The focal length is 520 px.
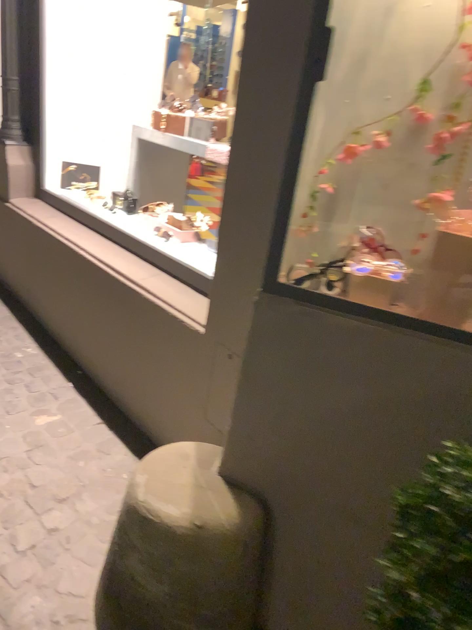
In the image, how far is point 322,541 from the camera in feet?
4.25

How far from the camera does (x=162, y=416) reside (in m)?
1.92

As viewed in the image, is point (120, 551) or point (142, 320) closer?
point (120, 551)

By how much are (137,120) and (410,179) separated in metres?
2.30

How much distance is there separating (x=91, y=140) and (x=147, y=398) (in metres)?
1.68

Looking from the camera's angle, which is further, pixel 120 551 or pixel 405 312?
pixel 120 551

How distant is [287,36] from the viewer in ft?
3.99

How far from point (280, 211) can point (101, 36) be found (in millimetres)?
2159

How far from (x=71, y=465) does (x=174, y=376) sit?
473 mm

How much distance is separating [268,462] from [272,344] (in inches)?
12.3

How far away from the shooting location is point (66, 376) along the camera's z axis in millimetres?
2322

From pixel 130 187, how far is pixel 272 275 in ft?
6.42

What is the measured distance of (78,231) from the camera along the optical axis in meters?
2.46

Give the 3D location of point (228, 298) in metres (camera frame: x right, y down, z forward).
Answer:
(-0.02, -0.03, 1.56)

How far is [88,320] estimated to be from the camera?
2.32m

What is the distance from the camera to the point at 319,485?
1258 millimetres

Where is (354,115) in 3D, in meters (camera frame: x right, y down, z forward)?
(0.26, -0.42, 1.14)

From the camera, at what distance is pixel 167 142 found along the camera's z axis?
2.61 metres

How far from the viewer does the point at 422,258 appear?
1.13m

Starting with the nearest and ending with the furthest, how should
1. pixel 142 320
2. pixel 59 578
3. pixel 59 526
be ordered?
pixel 59 578, pixel 59 526, pixel 142 320

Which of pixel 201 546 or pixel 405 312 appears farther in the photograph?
pixel 201 546

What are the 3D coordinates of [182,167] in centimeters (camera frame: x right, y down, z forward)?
(-29, -76, 283)

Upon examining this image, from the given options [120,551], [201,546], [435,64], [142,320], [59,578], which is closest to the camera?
[435,64]
